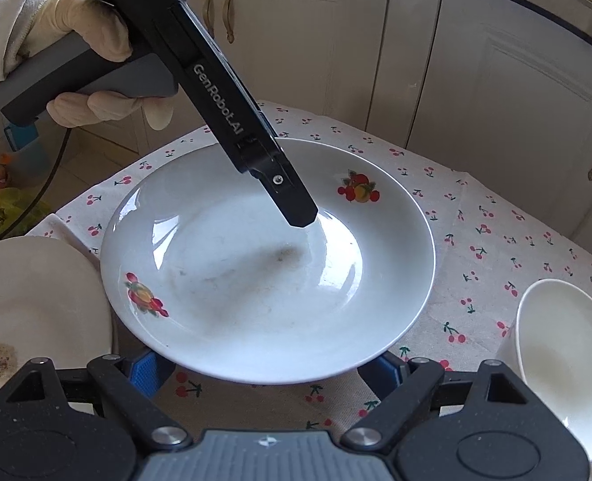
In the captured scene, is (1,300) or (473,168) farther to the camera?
(473,168)

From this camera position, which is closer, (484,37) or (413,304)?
(413,304)

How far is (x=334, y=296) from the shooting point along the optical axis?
0.160m

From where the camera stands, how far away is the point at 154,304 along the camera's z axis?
5.25 inches

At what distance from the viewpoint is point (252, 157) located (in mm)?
138

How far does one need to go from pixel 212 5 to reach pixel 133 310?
2.486ft

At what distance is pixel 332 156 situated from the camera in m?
0.207

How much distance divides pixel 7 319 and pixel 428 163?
407 mm

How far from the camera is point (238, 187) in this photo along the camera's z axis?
193 mm

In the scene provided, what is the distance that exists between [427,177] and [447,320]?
170 mm

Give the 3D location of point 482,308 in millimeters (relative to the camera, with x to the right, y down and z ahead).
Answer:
(136, 46, 208)

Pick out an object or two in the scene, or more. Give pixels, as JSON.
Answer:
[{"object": "white bowl", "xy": [571, 367]}]

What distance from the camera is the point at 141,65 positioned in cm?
15.2

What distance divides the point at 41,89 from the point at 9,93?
0.027 meters

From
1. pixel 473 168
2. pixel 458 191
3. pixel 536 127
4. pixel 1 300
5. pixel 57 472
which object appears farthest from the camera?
pixel 473 168

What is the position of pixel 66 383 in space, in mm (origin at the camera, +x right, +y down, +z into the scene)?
(-63, 39, 69)

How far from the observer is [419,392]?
7.2cm

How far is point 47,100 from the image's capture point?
0.147 meters
